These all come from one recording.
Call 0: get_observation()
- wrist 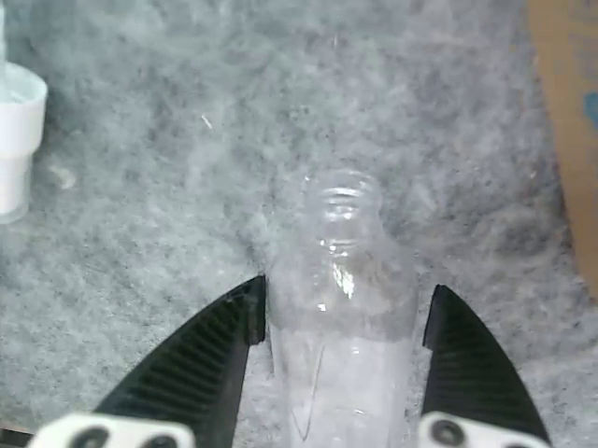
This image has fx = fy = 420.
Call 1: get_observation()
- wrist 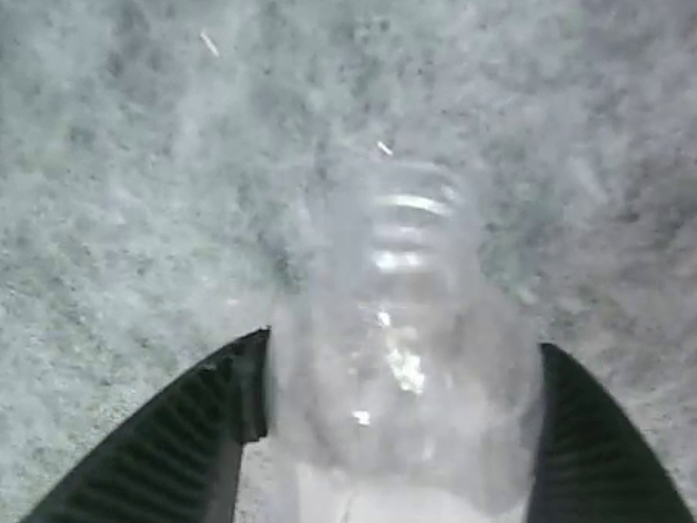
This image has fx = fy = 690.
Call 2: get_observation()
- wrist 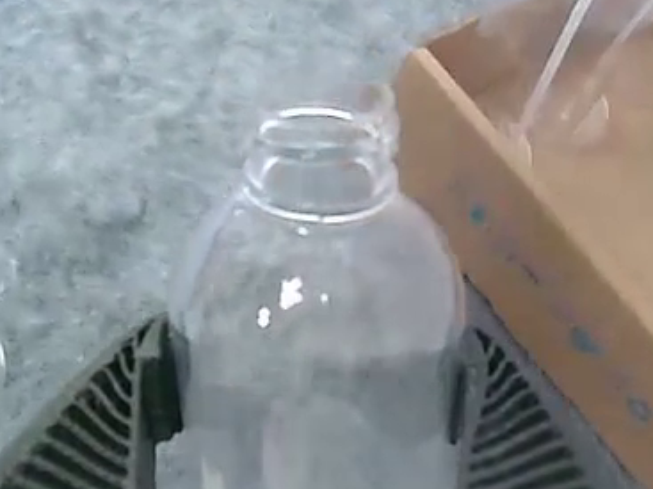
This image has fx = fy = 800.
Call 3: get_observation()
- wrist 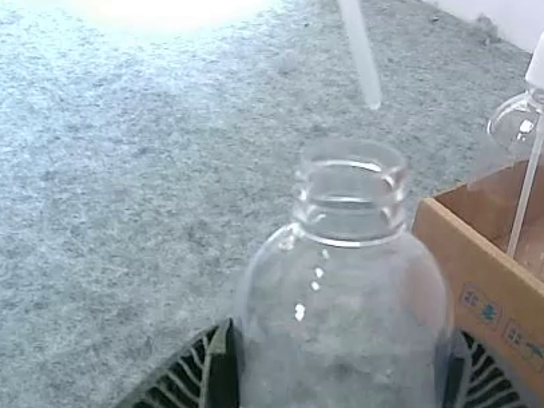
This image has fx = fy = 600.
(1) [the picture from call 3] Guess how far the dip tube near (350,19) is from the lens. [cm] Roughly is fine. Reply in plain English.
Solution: Its depth is about 57 centimeters.
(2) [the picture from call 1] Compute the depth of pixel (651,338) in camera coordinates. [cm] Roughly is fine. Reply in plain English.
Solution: Estimated at 14 centimeters.
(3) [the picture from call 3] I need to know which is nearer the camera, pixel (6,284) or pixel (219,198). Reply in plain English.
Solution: Pixel (6,284) is nearer.
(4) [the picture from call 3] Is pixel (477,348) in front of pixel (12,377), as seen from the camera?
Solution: yep
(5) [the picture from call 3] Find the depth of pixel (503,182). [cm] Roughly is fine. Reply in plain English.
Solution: It's 24 centimeters away.
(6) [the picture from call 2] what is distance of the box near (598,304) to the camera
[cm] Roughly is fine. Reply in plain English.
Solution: That's 22 centimeters.
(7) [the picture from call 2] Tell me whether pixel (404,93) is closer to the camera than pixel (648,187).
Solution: yep
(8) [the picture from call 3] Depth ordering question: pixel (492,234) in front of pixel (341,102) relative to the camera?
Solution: yep
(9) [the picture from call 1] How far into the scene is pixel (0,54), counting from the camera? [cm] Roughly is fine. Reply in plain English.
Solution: 12 centimeters from the camera.
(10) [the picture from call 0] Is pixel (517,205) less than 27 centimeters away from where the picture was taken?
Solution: yep
